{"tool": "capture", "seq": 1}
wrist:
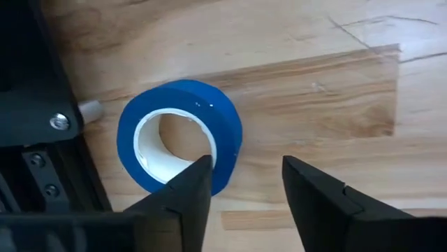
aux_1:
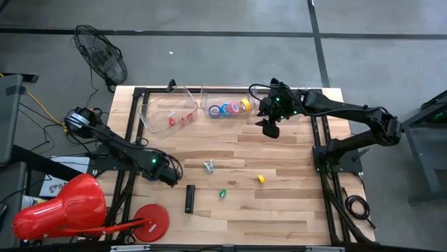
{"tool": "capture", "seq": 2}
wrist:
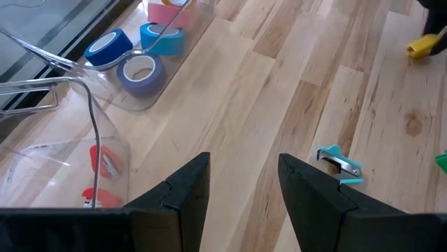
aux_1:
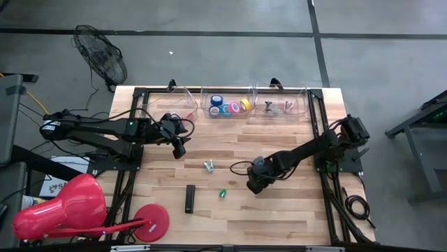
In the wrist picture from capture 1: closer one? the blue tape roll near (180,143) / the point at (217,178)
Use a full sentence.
When the blue tape roll near (180,143) and the point at (217,178) are compared by distance to the camera, the closer is the point at (217,178).
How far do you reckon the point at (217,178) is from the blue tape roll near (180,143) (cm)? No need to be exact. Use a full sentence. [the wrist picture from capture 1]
distance from the point at (217,178) to the blue tape roll near (180,143) is roughly 4 centimetres
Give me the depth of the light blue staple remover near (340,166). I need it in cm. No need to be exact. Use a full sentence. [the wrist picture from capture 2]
The camera's distance to the light blue staple remover near (340,166) comes out to 25 centimetres.
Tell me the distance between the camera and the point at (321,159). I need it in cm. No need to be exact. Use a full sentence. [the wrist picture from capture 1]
The depth at the point at (321,159) is 13 centimetres.
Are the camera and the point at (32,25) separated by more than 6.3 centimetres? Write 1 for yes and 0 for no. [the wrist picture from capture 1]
1
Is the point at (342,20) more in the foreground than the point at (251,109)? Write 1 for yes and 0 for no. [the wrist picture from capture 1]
1
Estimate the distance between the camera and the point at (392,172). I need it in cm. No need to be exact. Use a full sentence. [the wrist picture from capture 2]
The estimated depth of the point at (392,172) from the camera is 26 centimetres.
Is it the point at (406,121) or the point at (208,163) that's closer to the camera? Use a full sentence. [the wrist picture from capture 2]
Of the point at (406,121) and the point at (208,163), the one in front from the camera's view is the point at (208,163).
